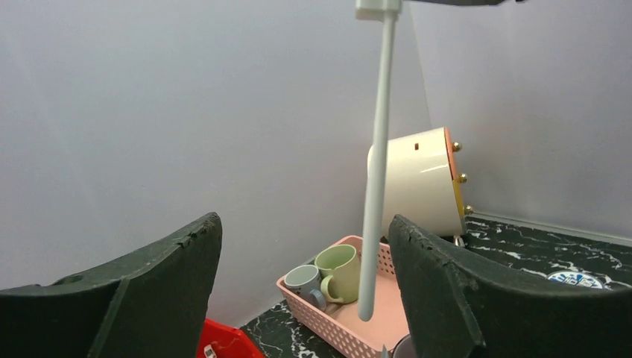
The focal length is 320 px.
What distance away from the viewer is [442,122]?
876 mm

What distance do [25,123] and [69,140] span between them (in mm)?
59

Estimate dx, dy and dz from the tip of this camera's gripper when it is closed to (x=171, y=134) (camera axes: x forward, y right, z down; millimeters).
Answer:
(446, -256, -106)

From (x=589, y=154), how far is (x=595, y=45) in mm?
201

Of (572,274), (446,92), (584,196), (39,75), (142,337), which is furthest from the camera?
(446,92)

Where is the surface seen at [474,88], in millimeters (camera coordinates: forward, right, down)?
(767, 394, -225)

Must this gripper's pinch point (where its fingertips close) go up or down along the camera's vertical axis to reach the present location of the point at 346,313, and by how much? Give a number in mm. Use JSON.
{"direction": "down", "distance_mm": 230}

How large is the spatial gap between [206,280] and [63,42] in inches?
22.73

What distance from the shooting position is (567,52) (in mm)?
595

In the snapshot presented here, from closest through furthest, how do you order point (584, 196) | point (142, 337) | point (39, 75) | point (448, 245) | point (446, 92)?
point (142, 337) → point (448, 245) → point (39, 75) → point (584, 196) → point (446, 92)

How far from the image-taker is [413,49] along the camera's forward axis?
2.791ft

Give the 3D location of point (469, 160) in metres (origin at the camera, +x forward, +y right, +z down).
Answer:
(0.847, 0.422, -0.057)

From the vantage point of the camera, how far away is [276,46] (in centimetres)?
68.2

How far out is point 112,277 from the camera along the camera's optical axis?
0.073 metres

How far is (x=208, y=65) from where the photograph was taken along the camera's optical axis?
618mm

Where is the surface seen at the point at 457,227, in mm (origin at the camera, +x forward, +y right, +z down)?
(657, 303, 93)

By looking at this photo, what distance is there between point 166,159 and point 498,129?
733mm

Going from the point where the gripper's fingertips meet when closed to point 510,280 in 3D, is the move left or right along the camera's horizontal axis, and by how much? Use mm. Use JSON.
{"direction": "right", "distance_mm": 47}

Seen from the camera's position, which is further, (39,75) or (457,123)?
(457,123)

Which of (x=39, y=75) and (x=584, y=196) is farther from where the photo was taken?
(x=584, y=196)

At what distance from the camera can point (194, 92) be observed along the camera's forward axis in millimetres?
609

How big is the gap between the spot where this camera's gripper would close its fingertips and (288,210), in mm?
588

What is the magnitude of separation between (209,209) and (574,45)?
2.472 feet

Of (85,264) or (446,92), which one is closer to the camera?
(85,264)

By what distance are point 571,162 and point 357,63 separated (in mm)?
507

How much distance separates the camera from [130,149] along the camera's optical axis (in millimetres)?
564

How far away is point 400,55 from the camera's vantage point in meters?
0.837
